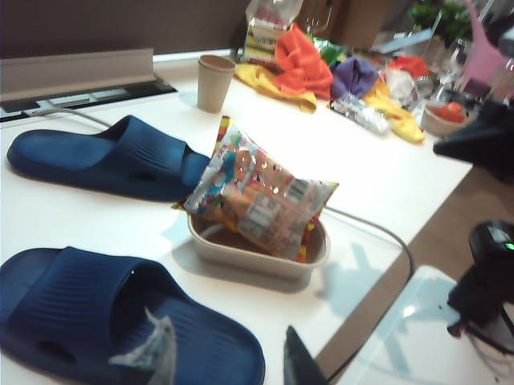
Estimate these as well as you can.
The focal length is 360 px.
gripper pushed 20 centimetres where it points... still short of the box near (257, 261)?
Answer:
Yes.
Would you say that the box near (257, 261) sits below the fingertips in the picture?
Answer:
No.
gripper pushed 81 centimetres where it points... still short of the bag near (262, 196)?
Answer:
No.
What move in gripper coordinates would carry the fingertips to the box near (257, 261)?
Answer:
0.1 centimetres to the left / 20.7 centimetres down / 28.3 centimetres forward.
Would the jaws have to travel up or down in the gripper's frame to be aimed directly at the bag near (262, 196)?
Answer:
Down.
